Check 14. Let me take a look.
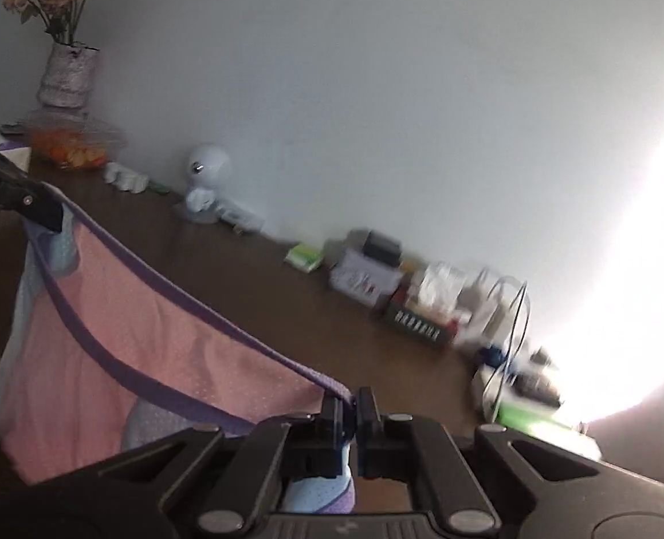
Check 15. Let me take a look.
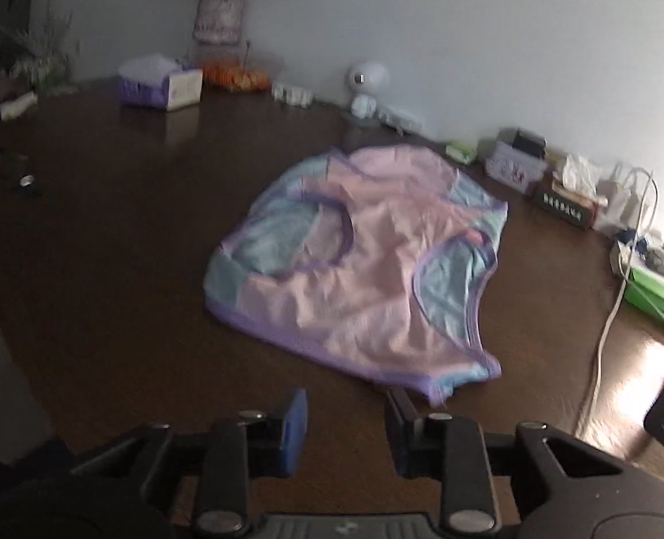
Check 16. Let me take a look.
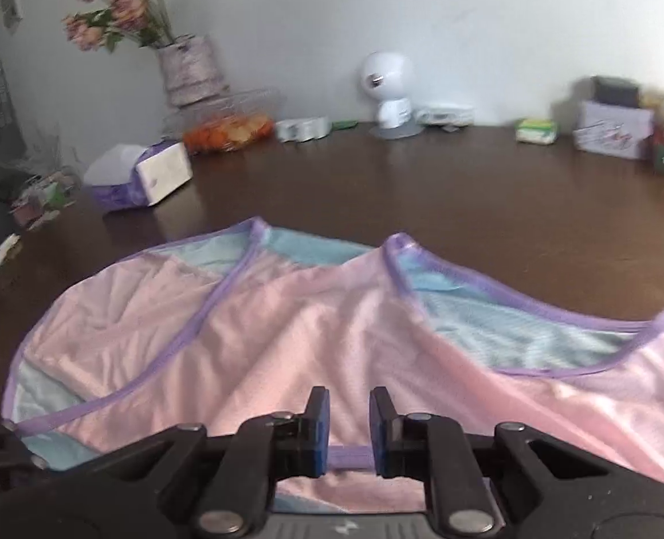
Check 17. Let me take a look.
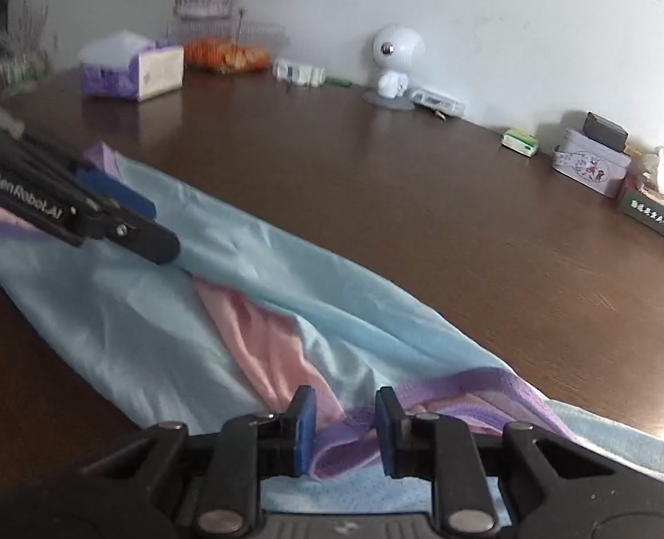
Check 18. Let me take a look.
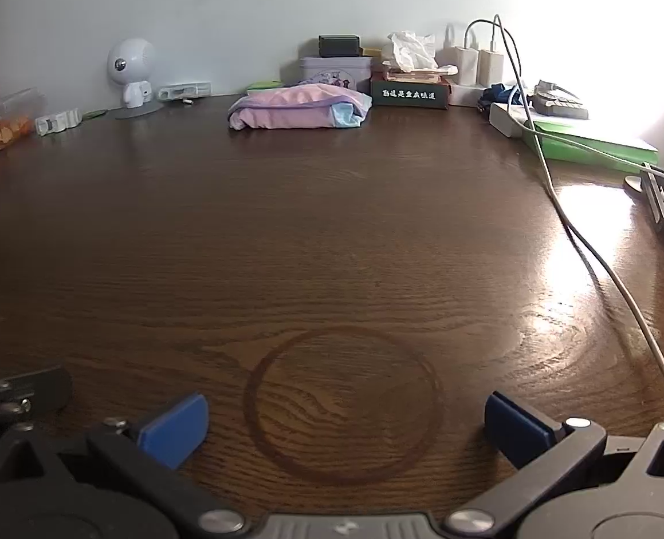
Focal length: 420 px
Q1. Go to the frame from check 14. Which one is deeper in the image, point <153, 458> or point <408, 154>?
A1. point <408, 154>

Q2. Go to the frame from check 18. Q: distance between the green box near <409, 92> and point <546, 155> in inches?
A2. 8.9 inches

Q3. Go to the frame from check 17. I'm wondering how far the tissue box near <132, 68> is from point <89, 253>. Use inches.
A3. 15.3 inches

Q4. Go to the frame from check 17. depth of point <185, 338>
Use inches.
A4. 7.4 inches

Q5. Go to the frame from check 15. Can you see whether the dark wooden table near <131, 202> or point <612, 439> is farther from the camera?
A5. the dark wooden table near <131, 202>

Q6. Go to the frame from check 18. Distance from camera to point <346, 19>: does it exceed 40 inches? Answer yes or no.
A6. no

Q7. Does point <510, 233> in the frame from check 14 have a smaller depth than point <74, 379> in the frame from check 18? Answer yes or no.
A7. no

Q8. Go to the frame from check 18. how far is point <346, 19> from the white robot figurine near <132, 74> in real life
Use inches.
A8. 13.6 inches

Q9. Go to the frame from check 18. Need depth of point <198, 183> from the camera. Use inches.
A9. 13.6 inches

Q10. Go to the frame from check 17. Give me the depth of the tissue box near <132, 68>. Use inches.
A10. 19.2 inches

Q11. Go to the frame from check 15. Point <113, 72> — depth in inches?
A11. 60.0 inches

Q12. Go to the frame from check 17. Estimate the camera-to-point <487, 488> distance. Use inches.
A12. 2.4 inches

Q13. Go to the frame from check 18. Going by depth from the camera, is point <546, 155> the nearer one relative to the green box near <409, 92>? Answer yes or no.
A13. yes

